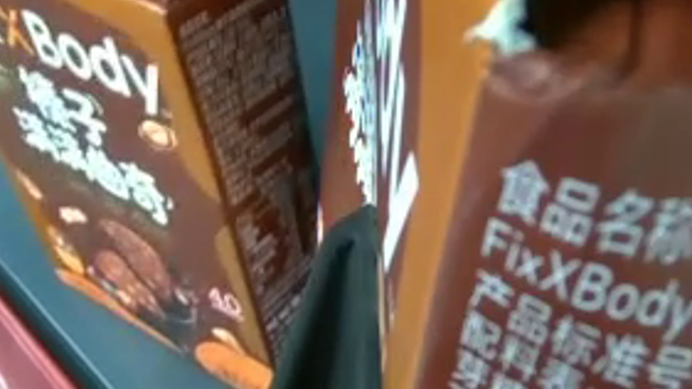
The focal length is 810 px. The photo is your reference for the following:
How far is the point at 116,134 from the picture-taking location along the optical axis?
23.6 cm

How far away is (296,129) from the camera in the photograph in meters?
0.230

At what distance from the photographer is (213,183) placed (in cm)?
22.0

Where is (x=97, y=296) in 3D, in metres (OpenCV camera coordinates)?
(-0.110, 0.046, 0.357)

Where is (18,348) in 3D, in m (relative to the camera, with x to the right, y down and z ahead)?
(-0.148, 0.070, 0.363)

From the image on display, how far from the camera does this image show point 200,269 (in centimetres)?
26.0

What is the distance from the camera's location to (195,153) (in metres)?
0.215

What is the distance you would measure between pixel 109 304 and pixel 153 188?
12.6 centimetres

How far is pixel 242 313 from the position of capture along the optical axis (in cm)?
26.0

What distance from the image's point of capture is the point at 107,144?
0.245m

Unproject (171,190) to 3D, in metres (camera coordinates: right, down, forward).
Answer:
(-0.051, -0.001, 0.238)

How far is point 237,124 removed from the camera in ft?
0.702

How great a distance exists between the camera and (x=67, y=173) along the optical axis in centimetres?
27.9

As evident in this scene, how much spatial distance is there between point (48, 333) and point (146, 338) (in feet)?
0.179
